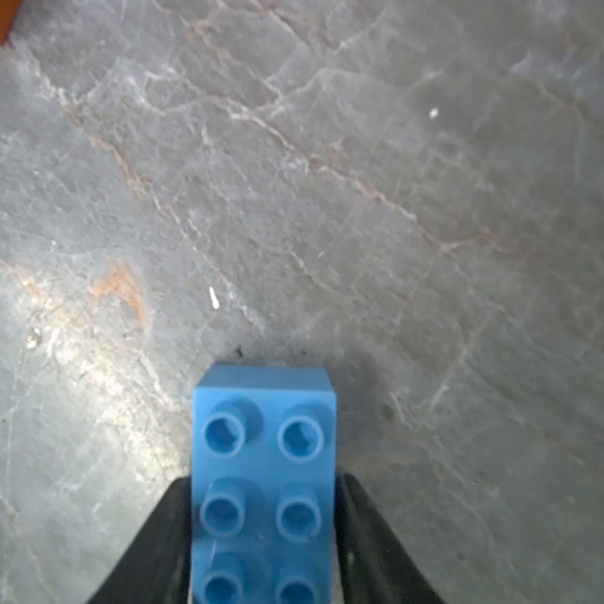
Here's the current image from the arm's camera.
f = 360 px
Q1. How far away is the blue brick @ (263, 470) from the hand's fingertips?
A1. 2.3 centimeters

